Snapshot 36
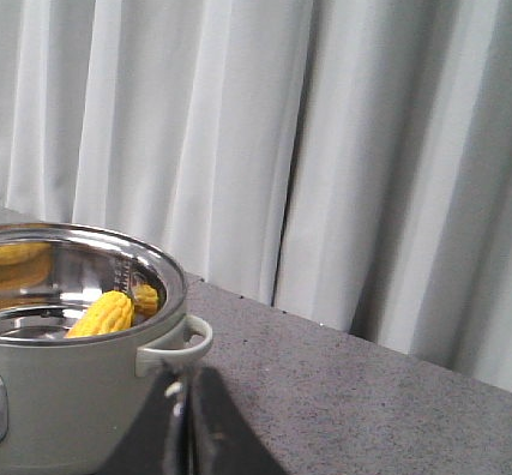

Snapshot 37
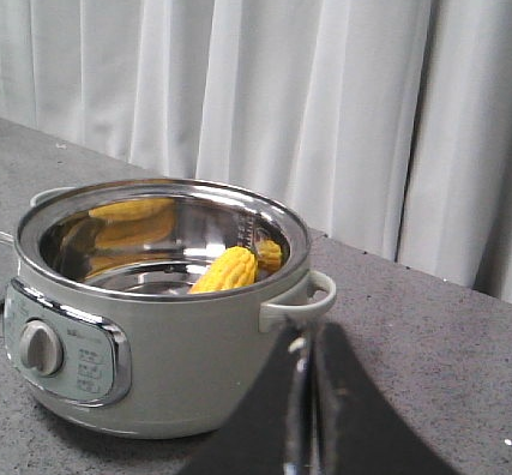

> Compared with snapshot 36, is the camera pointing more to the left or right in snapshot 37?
Left
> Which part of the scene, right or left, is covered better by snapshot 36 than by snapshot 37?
Right
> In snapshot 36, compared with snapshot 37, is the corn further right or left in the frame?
Left
